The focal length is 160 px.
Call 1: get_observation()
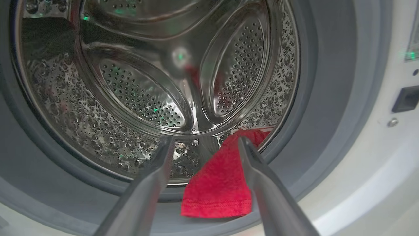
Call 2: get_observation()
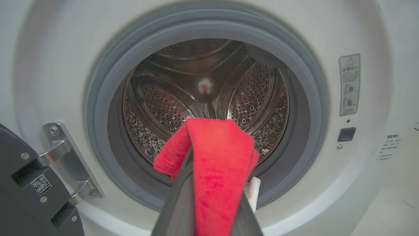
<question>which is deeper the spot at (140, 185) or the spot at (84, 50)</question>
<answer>The spot at (140, 185).</answer>
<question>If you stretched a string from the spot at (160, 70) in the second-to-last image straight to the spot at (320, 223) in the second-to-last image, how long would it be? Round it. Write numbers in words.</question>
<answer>Forty-five centimetres.</answer>
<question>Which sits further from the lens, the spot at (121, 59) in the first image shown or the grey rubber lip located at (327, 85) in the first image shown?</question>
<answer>The spot at (121, 59) in the first image shown.</answer>
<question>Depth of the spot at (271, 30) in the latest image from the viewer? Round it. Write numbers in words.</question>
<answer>Seventeen centimetres.</answer>
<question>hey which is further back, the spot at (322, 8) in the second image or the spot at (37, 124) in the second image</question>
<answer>The spot at (37, 124) in the second image.</answer>
